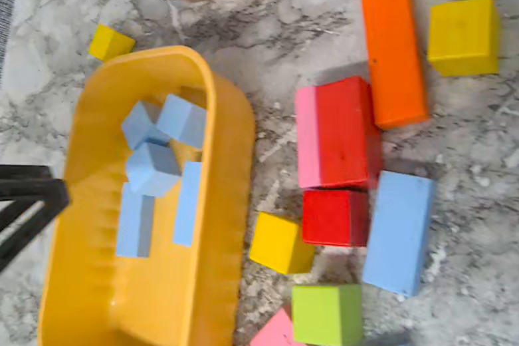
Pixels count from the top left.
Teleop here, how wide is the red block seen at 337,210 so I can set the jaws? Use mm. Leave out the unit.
39
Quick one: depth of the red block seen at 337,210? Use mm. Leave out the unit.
261
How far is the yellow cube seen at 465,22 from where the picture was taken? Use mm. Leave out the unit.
235
